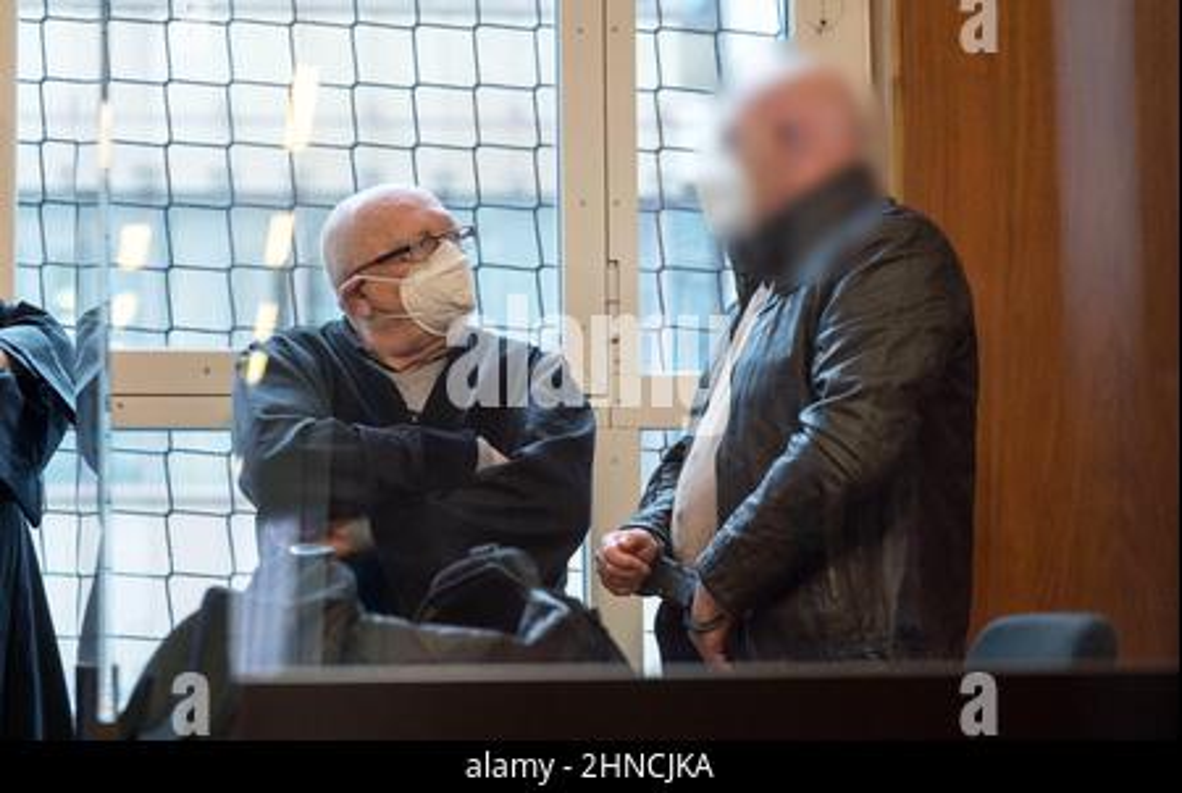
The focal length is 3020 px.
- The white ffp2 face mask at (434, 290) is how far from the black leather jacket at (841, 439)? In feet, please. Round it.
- 2 feet
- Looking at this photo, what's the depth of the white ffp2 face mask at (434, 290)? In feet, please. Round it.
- 14 feet
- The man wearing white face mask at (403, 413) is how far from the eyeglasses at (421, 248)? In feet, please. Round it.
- 1 foot
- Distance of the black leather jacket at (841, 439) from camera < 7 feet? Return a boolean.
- false
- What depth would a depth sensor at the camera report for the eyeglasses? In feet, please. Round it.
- 14 feet
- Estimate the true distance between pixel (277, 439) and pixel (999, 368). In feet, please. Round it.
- 3 feet
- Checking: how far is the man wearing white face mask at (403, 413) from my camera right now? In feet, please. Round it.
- 13 feet
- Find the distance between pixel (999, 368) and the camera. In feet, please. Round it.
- 13 feet
